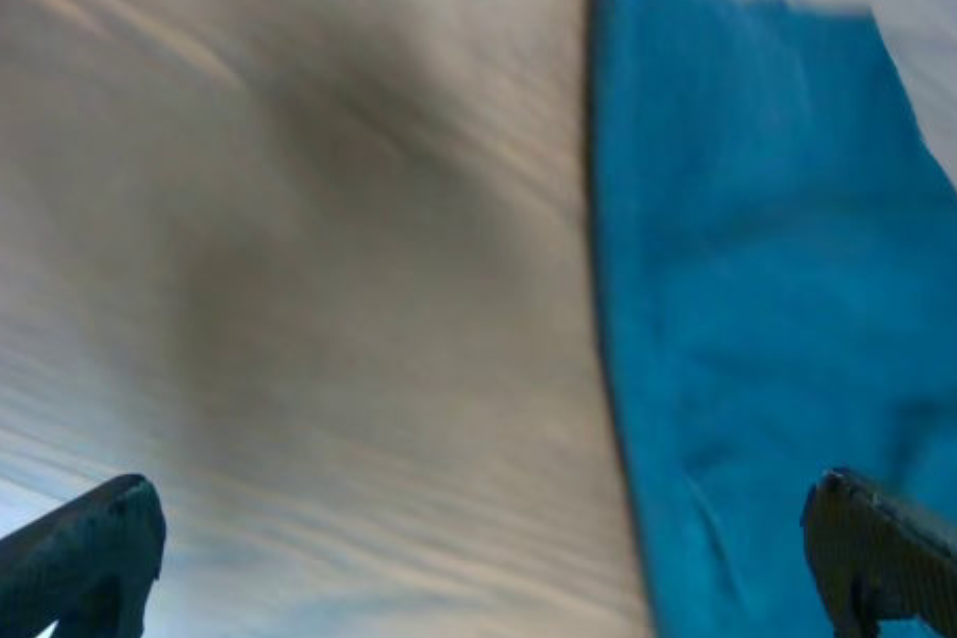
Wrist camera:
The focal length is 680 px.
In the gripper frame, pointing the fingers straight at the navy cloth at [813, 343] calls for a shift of 192 mm right and 143 mm down.
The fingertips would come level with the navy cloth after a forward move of 269 mm.
